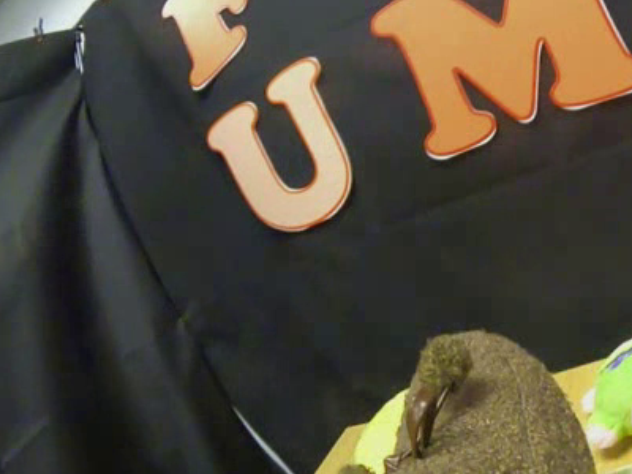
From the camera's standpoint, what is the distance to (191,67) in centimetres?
103.7

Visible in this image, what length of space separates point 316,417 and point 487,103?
784 mm

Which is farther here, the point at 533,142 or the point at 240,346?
the point at 240,346

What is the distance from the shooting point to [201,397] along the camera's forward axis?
3.559ft

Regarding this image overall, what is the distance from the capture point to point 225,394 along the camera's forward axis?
113.1cm

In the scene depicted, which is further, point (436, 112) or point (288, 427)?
point (288, 427)

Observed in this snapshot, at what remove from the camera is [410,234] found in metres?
0.845

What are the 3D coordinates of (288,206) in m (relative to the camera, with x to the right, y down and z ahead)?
(-0.054, -0.063, 0.961)

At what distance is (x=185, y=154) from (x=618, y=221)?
85.1 cm

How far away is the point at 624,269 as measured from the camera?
0.669 meters

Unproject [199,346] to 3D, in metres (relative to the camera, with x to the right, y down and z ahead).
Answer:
(-0.279, 0.258, 1.142)

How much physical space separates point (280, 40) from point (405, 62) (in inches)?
10.39

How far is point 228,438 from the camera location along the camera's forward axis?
107.8 centimetres

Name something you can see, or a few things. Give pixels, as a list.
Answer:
- brown suede shoe [487, 443]

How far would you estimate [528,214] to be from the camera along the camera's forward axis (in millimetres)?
732

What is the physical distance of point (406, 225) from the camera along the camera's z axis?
0.844 metres

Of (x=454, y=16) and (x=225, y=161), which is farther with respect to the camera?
(x=225, y=161)

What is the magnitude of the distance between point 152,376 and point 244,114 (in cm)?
61.0
